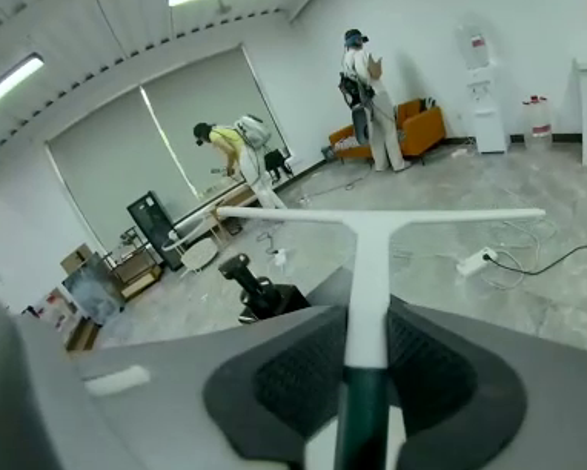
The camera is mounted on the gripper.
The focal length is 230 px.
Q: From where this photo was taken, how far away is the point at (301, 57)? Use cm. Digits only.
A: 373.6
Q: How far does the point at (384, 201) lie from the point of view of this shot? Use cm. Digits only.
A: 214.2
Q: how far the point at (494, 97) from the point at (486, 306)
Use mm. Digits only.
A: 1969
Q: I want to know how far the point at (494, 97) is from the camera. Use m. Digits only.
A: 1.377
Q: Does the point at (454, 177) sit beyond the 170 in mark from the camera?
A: No.
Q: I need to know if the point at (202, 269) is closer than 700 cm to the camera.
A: Yes.
